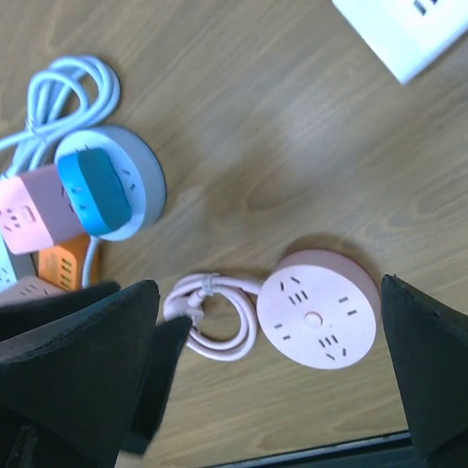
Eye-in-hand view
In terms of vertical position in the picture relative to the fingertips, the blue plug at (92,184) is further up.
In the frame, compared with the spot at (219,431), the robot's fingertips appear higher.
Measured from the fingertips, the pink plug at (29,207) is 236 mm away.
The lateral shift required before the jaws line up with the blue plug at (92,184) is 132 mm left.
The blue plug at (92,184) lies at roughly 279 mm from the camera.
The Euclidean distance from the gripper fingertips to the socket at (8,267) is 410 mm.
